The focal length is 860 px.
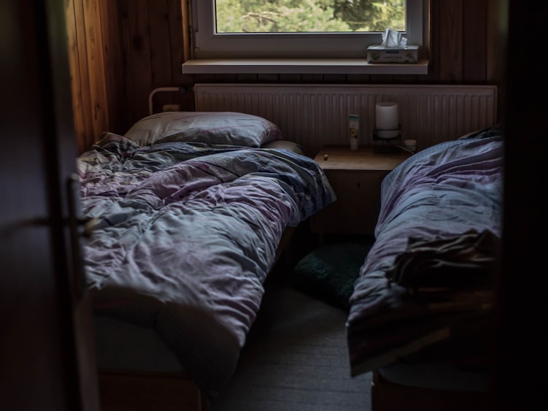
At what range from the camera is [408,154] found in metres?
4.02

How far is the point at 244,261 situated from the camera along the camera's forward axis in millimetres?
2618

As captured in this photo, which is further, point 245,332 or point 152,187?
point 152,187

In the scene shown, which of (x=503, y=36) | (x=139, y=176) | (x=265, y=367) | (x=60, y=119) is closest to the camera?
(x=503, y=36)

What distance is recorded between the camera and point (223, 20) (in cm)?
434

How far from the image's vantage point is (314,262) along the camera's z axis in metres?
3.49

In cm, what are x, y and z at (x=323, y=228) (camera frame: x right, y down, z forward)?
(22, 10, 387)

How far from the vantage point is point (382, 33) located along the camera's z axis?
4175mm

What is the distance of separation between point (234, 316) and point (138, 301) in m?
0.26

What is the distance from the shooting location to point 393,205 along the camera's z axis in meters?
3.33

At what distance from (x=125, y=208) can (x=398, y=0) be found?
6.16 feet

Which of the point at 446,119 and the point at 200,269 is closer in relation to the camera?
the point at 200,269

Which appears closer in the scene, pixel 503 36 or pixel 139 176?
pixel 503 36

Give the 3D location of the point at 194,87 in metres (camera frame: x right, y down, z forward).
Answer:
(-0.40, -0.60, 4.30)

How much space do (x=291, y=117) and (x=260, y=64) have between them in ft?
1.02

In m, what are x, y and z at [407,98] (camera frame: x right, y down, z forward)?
(0.64, -0.51, 4.11)

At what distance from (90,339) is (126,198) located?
1.62 m

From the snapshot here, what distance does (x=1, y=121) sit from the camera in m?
1.23

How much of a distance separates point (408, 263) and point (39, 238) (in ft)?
3.69

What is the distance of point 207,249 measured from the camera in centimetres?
259

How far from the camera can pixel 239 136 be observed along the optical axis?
12.5 feet

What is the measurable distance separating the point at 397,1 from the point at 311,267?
1465 mm

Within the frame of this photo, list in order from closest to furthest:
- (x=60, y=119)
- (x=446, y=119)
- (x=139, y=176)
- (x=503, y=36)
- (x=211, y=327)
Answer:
(x=503, y=36) → (x=60, y=119) → (x=211, y=327) → (x=139, y=176) → (x=446, y=119)
